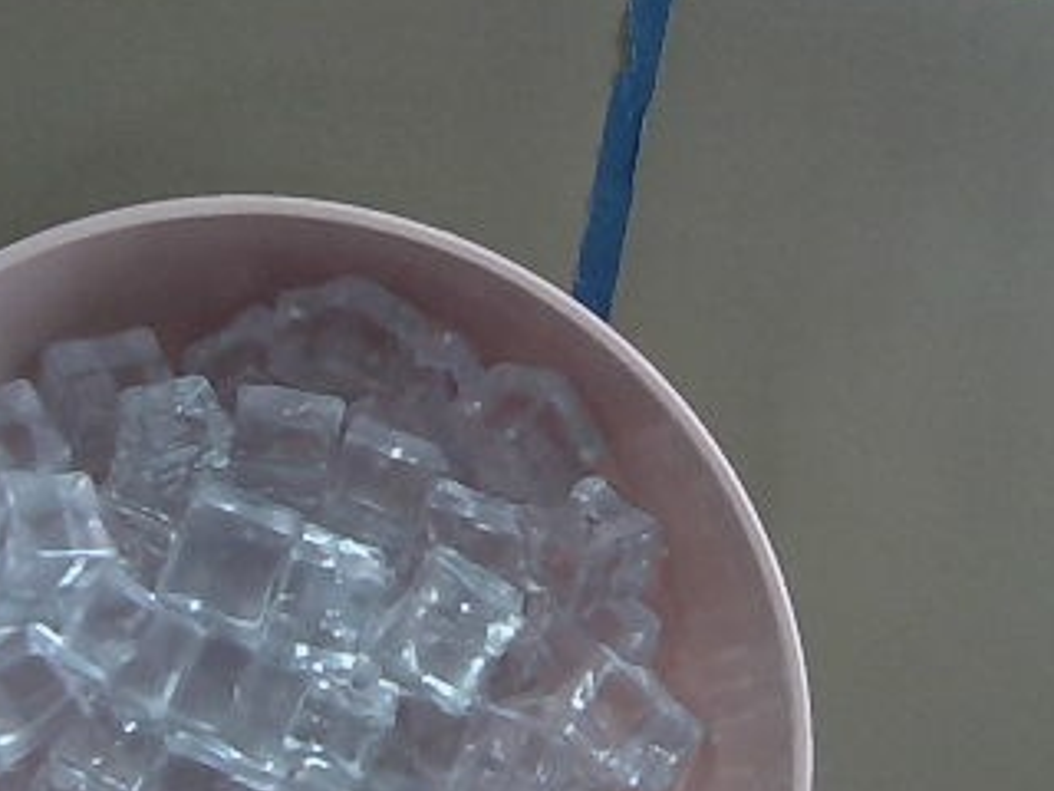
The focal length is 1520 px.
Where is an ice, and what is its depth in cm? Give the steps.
Location: (87, 374)
Edges: (54, 420), (166, 364)
Apparent size = sqrt((166 - 54)^2 + (420 - 364)^2) = 125 px
Physical size ≈ 2.5 cm
Distance = focal length * physical size / apparent size = 1520 * 2.5 / 125 = 30.4 cm
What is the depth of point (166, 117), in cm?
36.8
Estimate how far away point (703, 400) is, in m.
0.37
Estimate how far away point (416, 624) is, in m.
0.31
